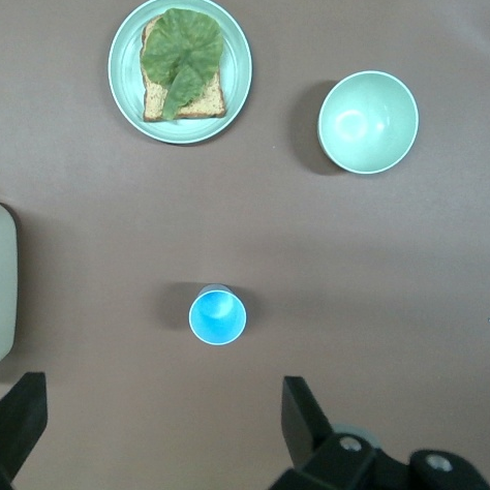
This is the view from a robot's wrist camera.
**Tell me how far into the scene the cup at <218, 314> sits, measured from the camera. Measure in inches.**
Maybe 23.8 inches.

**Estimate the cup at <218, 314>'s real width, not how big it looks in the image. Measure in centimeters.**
Just about 8.5 centimeters.

